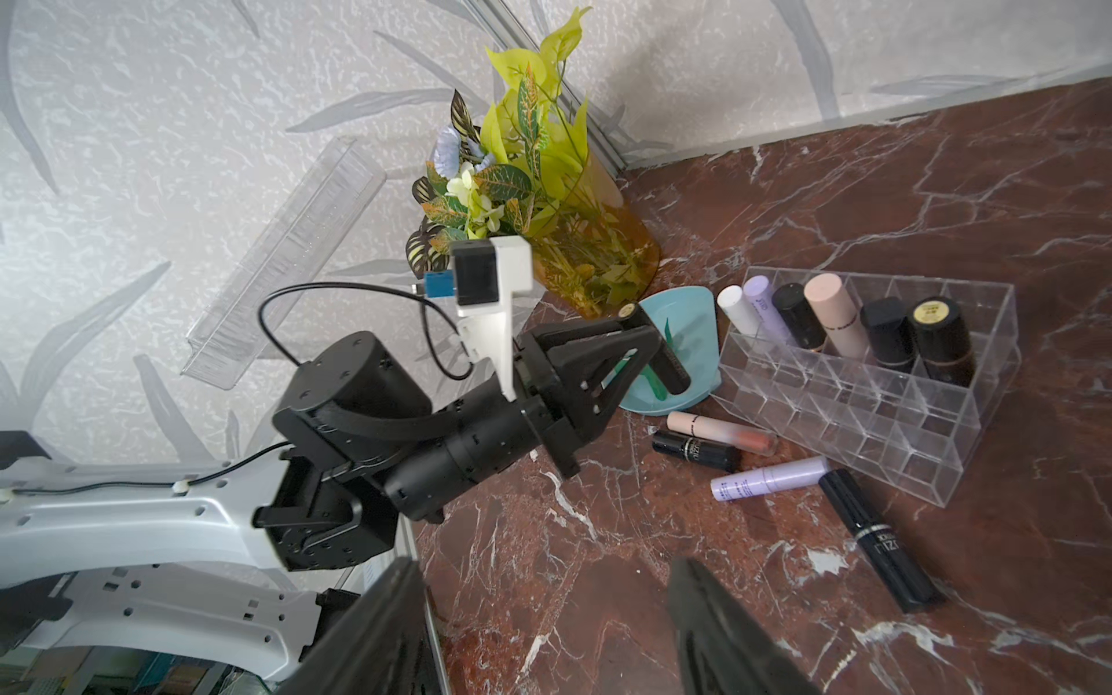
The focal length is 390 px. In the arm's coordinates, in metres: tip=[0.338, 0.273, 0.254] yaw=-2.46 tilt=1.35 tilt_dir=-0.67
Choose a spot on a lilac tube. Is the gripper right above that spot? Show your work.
Lilac tube: at (797, 474)
Going straight down, the gripper lands at: (853, 693)
Error right in the picture ≈ 0.023 m, after correcting for the viewing angle (in raw pixels, the point is left of the landing spot)
Error up in the picture ≈ 0.110 m
Picture right, in the arm's axes = (cos(yaw), sin(yaw)) = (cos(-2.46), sin(-2.46)) = (-0.777, -0.630)
Picture up, in the arm's axes = (-sin(yaw), cos(yaw)) = (0.630, -0.777)
Move = error right × picture right + error up × picture up = 0.023 × (-0.777, -0.630) + 0.110 × (0.630, -0.777) = (0.051, -0.100) m
New position = tip + move = (0.338, 0.273) + (0.051, -0.100) = (0.389, 0.173) m
Length of the move = √(0.051² + (-0.100)²) = 0.112 m
Lined up (within 0.02 m)? 0.112 ≥ 0.02, so no
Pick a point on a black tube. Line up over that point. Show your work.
Black tube: at (909, 585)
Going straight down, the gripper lands at: (853, 693)
Error right in the picture ≈ 0.051 m
Error up in the picture ≈ 0.037 m
Picture right, in the arm's axes = (cos(yaw), sin(yaw)) = (cos(-2.46), sin(-2.46)) = (-0.777, -0.630)
Picture up, in the arm's axes = (-sin(yaw), cos(yaw)) = (0.630, -0.777)
Move = error right × picture right + error up × picture up = 0.051 × (-0.777, -0.630) + 0.037 × (0.630, -0.777) = (-0.016, -0.061) m
New position = tip + move = (0.338, 0.273) + (-0.016, -0.061) = (0.322, 0.212) m
Length of the move = √((-0.016)² + (-0.061)²) = 0.063 m
Already lined up (within 0.02 m)? 0.063 ≥ 0.02, so no
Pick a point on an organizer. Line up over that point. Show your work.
Organizer: at (917, 452)
Going straight down, the gripper lands at: (853, 693)
Error right in the picture ≈ 0.089 m
Error up in the picture ≈ 0.102 m
Picture right, in the arm's axes = (cos(yaw), sin(yaw)) = (cos(-2.46), sin(-2.46)) = (-0.777, -0.630)
Picture up, in the arm's axes = (-sin(yaw), cos(yaw)) = (0.630, -0.777)
Move = error right × picture right + error up × picture up = 0.089 × (-0.777, -0.630) + 0.102 × (0.630, -0.777) = (-0.005, -0.135) m
New position = tip + move = (0.338, 0.273) + (-0.005, -0.135) = (0.333, 0.138) m
Length of the move = √((-0.005)² + (-0.135)²) = 0.135 m
Already lined up (within 0.02 m)? 0.135 ≥ 0.02, so no
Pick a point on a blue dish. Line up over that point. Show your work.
Blue dish: at (681, 305)
Going straight down, the gripper lands at: (853, 693)
Error right in the picture ≈ -0.014 m
Error up in the picture ≈ 0.324 m
Picture right, in the arm's axes = (cos(yaw), sin(yaw)) = (cos(-2.46), sin(-2.46)) = (-0.777, -0.630)
Picture up, in the arm's axes = (-sin(yaw), cos(yaw)) = (0.630, -0.777)
Move = error right × picture right + error up × picture up = -0.014 × (-0.777, -0.630) + 0.324 × (0.630, -0.777) = (0.215, -0.243) m
New position = tip + move = (0.338, 0.273) + (0.215, -0.243) = (0.553, 0.030) m
Length of the move = √(0.215² + (-0.243)²) = 0.324 m
Already lined up (within 0.02 m)? 0.324 ≥ 0.02, so no
